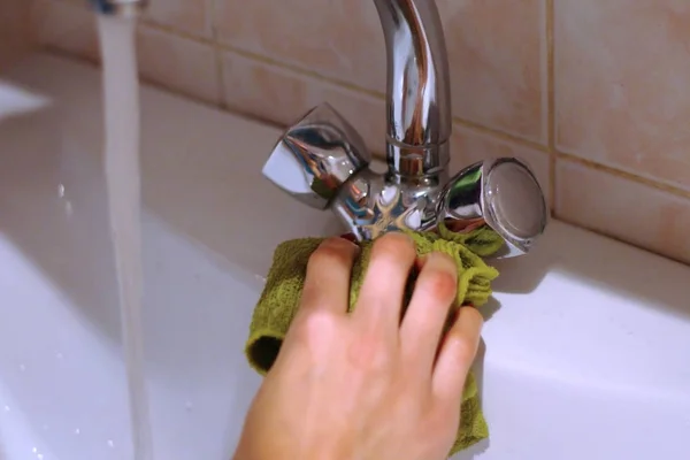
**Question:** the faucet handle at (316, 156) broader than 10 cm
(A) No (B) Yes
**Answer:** (A) No

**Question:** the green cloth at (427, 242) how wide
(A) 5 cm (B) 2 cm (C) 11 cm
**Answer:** (C) 11 cm

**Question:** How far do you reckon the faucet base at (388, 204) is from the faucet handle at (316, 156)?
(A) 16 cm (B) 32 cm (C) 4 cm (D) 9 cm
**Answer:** (C) 4 cm

